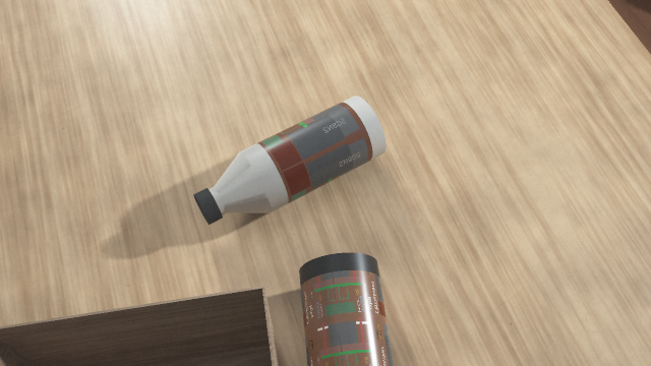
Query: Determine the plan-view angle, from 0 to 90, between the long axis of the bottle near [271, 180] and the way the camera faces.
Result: approx. 57 degrees
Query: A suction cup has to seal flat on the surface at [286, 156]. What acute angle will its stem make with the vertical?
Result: approx. 12 degrees
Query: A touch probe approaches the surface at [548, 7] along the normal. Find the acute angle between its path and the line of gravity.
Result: approx. 0 degrees
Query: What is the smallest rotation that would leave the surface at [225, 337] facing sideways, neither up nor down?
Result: approx. 0 degrees
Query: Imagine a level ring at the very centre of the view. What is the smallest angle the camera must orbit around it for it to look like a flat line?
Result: approx. 61 degrees
